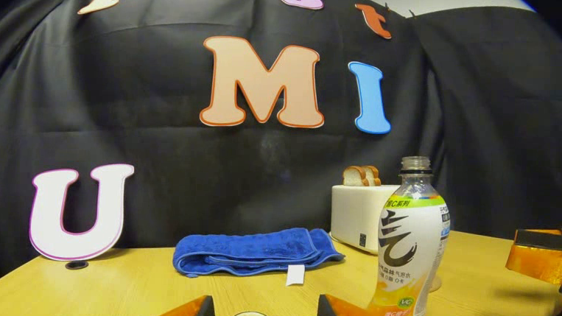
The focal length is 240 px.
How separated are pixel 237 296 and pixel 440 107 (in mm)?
945

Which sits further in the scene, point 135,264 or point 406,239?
point 135,264

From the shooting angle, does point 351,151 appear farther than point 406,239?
Yes

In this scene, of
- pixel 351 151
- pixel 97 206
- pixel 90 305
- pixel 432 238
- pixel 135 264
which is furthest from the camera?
pixel 351 151

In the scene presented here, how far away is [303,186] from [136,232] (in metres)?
0.472

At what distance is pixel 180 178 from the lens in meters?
0.543

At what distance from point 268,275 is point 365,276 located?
0.169m

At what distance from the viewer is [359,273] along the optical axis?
1.128ft

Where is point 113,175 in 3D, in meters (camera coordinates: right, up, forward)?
(-0.414, -0.033, 0.478)

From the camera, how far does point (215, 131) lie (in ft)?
1.910

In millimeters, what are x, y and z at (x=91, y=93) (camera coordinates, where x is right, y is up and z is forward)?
(-504, 227, 472)

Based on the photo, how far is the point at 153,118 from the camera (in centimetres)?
53.2

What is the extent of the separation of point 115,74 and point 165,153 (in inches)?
12.38

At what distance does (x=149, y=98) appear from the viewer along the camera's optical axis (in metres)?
0.531

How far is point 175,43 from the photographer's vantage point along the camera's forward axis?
56.4 cm

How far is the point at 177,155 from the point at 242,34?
45.8 centimetres

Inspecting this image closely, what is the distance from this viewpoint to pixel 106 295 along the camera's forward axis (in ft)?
0.700

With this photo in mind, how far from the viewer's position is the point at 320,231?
1.809 ft

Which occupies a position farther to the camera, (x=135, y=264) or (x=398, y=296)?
(x=135, y=264)

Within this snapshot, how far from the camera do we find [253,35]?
0.645 m

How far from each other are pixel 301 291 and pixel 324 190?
0.402 meters

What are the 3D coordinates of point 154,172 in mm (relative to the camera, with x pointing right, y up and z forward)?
(-311, -32, 522)

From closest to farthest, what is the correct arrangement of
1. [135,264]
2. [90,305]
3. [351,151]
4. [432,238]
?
[432,238], [90,305], [135,264], [351,151]
